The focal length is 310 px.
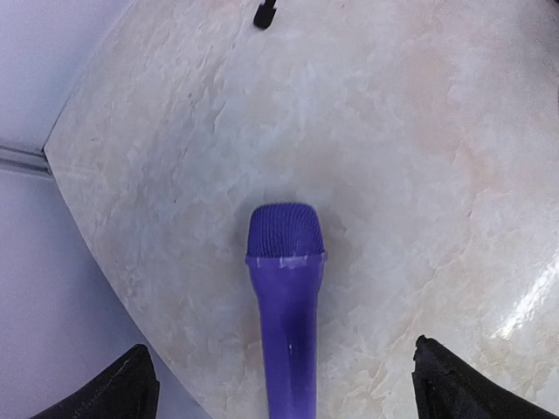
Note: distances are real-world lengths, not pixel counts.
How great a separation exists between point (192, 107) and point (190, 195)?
7.8cm

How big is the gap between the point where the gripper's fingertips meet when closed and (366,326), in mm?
111

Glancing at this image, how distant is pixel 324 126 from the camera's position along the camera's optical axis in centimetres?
20.8

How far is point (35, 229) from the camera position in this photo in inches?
11.96

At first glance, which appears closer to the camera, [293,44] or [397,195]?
[397,195]

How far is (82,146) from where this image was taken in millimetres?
314

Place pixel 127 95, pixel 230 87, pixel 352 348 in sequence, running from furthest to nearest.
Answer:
pixel 127 95
pixel 230 87
pixel 352 348

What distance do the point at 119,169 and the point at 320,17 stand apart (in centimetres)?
23.7

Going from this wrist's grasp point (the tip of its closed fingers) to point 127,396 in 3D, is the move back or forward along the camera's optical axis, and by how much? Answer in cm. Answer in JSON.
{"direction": "back", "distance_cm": 1.9}

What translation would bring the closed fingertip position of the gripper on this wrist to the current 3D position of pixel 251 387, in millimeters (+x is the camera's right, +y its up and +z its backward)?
(-24, -87, -119)

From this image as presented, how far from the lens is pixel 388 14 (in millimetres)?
195

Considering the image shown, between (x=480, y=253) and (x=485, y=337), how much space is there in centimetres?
5.6

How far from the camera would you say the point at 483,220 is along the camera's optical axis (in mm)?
165

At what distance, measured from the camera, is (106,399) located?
0.208 feet

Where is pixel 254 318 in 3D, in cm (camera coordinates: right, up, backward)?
(-1.9, -7.9, -21.6)

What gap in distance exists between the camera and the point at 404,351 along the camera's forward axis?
0.18 meters

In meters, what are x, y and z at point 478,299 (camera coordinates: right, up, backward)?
(0.125, -0.057, -0.162)

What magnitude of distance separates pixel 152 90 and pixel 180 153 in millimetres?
85

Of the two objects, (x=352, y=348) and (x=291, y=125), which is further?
(x=291, y=125)

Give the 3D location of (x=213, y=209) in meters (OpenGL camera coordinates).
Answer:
(-0.052, 0.001, -0.235)

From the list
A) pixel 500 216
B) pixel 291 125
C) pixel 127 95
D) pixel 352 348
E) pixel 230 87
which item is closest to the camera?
pixel 500 216

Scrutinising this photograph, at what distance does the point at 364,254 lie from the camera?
0.629ft

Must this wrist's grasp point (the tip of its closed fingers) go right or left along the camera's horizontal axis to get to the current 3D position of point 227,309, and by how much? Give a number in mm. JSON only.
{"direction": "left", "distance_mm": 41}

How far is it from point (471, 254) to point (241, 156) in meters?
0.17

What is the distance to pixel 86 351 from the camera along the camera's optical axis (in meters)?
0.24

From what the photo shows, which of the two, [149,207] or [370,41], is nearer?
[370,41]

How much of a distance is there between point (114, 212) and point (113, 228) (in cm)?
1.6
